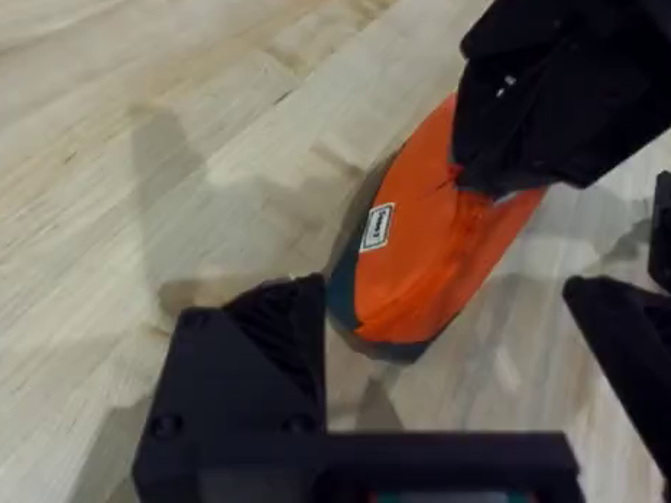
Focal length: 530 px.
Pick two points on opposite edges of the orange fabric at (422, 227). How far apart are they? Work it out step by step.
Real size ≈ 8.8 cm
Opposite edges: (378, 194), (486, 274)
Apparent size = sqrt((486 - 378)^2 + (274 - 194)^2) = 134 px
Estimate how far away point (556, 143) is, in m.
0.207
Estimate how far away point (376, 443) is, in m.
0.085
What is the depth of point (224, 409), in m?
0.100
